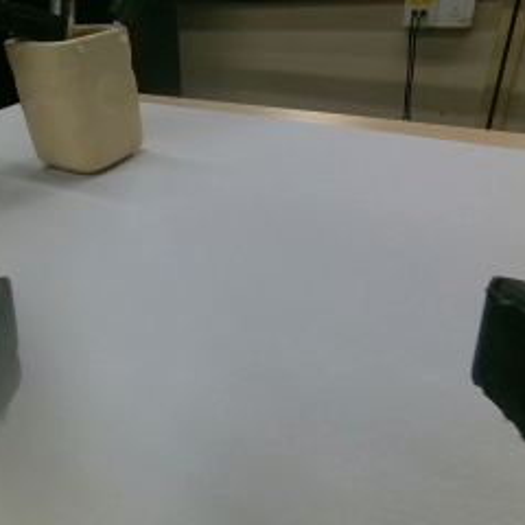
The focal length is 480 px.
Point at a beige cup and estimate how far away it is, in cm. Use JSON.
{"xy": [73, 73], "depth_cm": 36.3}
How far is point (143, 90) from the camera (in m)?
1.356
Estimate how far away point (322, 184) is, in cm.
35.5
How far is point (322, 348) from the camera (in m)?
0.214
